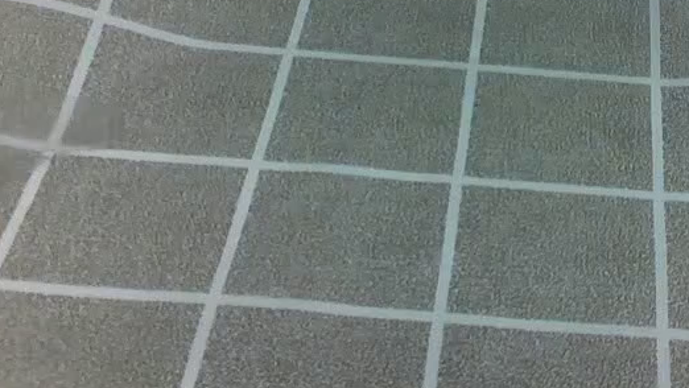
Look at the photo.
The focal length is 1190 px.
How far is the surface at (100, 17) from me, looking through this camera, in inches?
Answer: 12.5
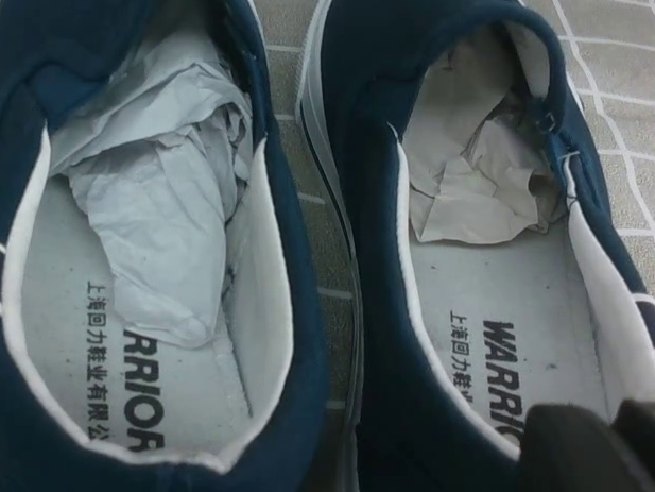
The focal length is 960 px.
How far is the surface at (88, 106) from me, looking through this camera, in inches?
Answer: 9.0
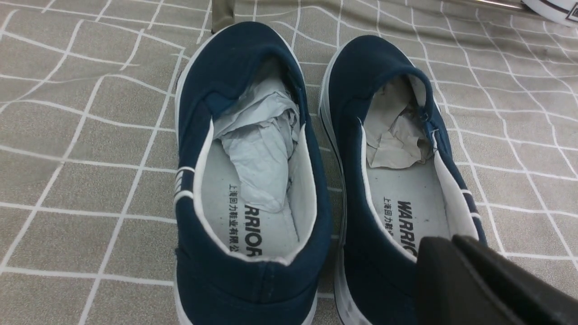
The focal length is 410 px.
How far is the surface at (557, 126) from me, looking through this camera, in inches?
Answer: 14.6
